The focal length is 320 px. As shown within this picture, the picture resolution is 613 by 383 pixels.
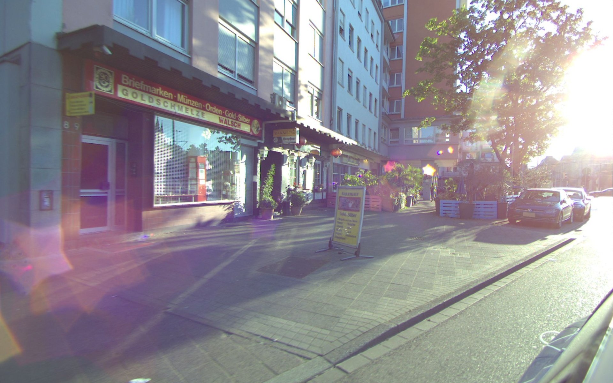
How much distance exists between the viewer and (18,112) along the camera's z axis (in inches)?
224

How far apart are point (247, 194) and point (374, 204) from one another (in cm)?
815

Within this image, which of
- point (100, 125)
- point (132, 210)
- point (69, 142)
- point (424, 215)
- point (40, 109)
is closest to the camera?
point (40, 109)

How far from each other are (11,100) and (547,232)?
1374 cm

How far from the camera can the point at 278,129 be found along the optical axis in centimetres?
1231

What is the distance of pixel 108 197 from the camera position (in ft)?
24.0

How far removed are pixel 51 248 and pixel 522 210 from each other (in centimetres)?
1489

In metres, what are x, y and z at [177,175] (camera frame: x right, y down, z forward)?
(-3.60, -0.34, 9.18)

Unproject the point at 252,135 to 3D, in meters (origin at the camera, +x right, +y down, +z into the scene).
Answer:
(-1.76, -1.78, 11.18)

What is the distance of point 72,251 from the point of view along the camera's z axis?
5.95 metres

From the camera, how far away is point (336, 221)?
6.97 m

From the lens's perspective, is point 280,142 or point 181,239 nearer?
point 181,239

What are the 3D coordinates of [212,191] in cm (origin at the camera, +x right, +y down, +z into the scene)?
(-351, 13, 1241)

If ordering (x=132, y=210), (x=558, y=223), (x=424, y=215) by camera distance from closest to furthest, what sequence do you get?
(x=132, y=210)
(x=558, y=223)
(x=424, y=215)

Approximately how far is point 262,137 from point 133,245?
21.0ft

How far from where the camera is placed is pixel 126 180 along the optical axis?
7777 mm

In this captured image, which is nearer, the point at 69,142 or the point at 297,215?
the point at 69,142

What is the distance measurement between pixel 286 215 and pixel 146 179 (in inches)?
232

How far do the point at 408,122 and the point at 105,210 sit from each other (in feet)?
102

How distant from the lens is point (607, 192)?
50790mm

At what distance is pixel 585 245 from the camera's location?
8.16 metres

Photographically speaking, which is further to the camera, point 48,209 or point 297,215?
point 297,215

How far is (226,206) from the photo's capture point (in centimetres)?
1024
